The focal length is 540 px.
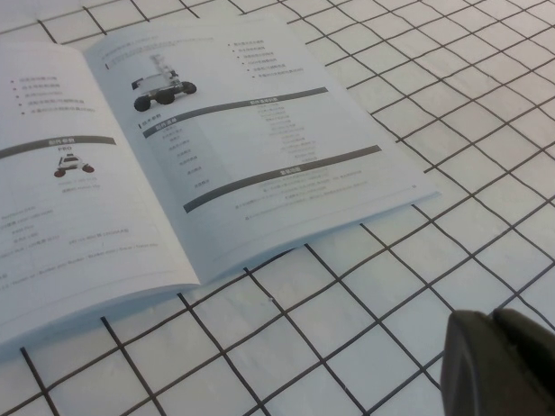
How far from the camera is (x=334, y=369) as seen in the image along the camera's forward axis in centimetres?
33.0

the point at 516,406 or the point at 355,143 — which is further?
the point at 355,143

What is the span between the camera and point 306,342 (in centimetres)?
34.0

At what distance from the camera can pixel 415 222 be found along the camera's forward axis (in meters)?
0.411

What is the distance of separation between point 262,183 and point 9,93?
216 millimetres

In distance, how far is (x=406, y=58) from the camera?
0.548 meters

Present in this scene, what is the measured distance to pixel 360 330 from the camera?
1.145 ft

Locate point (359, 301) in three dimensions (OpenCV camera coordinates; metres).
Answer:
(0.054, 0.062, 0.362)

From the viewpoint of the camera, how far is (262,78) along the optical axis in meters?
0.509

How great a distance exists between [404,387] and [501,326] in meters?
0.242

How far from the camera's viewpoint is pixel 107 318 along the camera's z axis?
0.339 m

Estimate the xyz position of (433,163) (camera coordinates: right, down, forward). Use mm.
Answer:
(130, -37, 454)

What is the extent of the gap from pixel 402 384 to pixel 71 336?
0.201 m

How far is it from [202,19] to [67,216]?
0.290 m

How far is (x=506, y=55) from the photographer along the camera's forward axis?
562 mm

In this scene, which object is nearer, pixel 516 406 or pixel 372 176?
pixel 516 406

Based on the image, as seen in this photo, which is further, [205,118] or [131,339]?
[205,118]
